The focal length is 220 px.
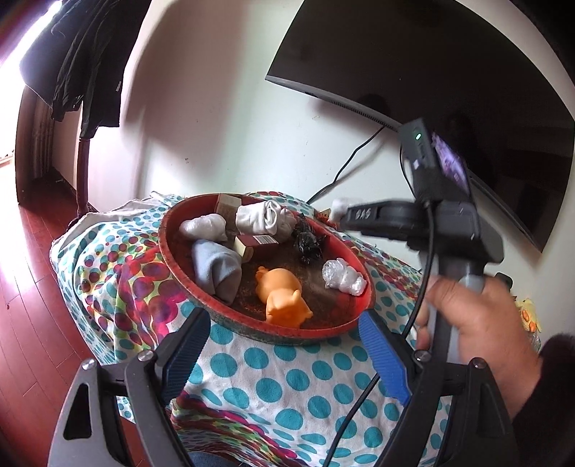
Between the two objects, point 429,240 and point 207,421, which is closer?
point 429,240

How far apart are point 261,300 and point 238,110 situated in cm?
59.1

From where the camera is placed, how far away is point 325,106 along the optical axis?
0.53m

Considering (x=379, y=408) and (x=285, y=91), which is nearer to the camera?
(x=379, y=408)

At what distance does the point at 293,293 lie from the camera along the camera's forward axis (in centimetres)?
21.6

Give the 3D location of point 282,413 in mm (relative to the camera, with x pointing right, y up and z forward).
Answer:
(-4, -155, 146)

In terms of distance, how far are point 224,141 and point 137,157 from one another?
0.48 m

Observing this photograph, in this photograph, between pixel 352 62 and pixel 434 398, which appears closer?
pixel 434 398

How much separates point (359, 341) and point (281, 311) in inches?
5.19

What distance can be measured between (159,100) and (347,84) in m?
0.72

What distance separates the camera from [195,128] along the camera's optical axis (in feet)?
2.16

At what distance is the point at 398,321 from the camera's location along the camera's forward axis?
33.0cm

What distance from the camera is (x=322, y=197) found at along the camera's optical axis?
2.024ft

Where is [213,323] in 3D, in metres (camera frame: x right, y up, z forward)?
(-0.076, -0.092, 0.205)

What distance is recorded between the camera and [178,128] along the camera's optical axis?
0.68 metres

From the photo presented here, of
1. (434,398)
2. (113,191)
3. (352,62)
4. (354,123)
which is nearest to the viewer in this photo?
(434,398)

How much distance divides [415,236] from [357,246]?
437 mm

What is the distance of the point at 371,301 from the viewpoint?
0.925ft

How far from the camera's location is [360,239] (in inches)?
24.33

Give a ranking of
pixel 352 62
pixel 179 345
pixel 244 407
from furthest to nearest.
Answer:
pixel 352 62 → pixel 244 407 → pixel 179 345

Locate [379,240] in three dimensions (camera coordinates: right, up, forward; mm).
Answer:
(267, -17, 603)

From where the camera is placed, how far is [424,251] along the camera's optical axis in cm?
14.6

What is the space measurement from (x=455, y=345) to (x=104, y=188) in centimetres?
144.3
